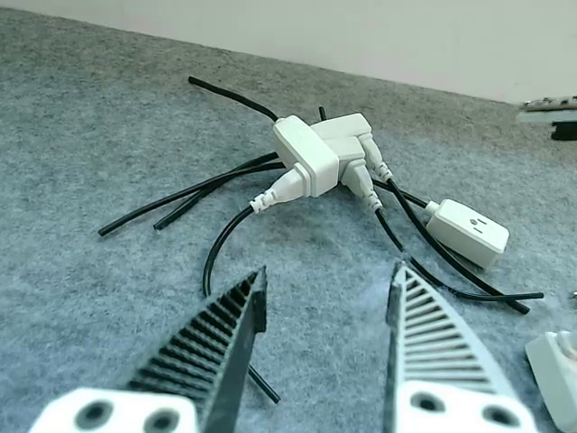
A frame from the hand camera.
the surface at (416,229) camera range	28.3 centimetres
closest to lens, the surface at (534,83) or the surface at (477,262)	the surface at (477,262)
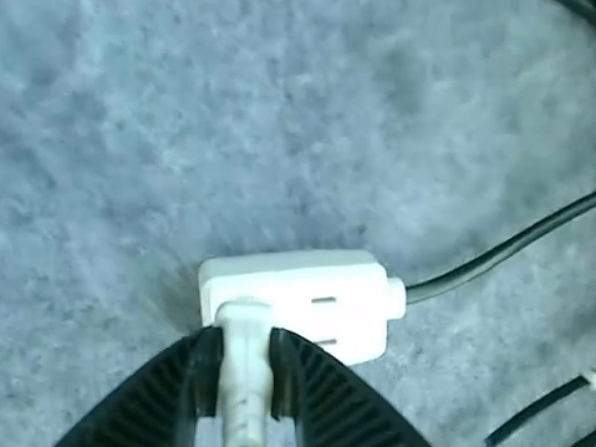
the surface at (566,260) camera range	18.0 centimetres
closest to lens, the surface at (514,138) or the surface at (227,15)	the surface at (227,15)
